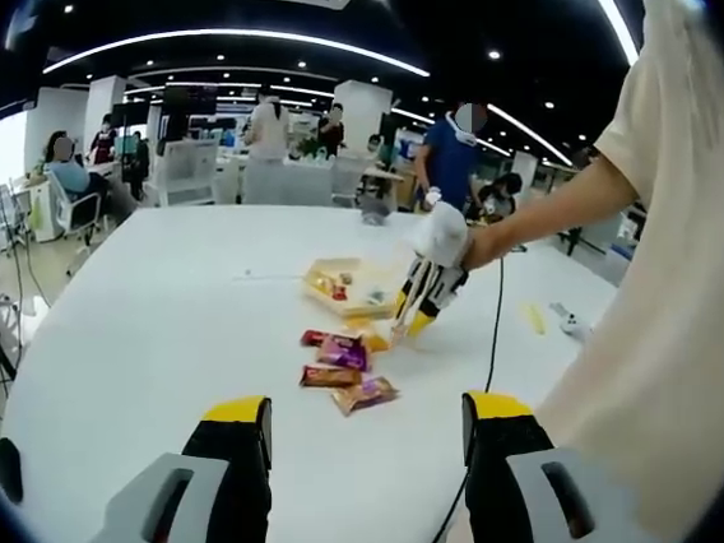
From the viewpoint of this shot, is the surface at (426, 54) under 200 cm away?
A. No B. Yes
A
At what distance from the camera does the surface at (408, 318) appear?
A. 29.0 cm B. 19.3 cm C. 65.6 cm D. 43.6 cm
D
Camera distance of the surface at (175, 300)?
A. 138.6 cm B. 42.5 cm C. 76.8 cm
B
